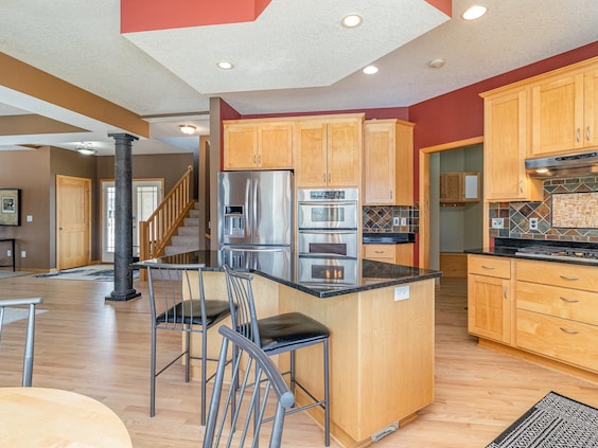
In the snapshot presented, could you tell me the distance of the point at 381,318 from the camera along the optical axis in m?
1.81

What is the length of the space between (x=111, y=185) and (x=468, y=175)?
8.14m

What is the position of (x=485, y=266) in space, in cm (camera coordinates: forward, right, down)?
(310, 166, 38)

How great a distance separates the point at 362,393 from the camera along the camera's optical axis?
176cm

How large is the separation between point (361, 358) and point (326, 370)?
0.63 feet

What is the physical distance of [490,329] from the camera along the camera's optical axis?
3.06 m

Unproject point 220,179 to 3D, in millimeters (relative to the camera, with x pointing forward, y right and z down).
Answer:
(4323, -962, -544)

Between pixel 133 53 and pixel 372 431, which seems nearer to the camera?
pixel 372 431

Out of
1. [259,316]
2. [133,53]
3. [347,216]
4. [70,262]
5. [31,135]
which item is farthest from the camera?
[70,262]

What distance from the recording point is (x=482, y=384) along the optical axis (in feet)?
8.12

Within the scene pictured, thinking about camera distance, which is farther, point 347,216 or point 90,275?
point 90,275

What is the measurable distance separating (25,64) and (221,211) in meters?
2.32

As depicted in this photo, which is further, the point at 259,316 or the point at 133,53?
the point at 133,53

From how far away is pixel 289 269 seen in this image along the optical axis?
2.10 m

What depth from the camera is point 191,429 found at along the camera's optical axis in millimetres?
2021

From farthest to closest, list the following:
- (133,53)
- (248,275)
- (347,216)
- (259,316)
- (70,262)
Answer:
(70,262) → (347,216) → (133,53) → (259,316) → (248,275)

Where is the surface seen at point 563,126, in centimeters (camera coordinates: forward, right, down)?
(279, 213, -78)

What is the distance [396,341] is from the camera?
6.12ft

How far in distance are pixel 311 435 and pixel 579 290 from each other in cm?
212

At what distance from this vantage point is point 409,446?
1824mm

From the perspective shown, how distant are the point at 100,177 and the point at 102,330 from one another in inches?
248

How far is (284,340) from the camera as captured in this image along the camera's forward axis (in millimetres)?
1704

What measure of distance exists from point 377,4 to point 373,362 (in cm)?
188
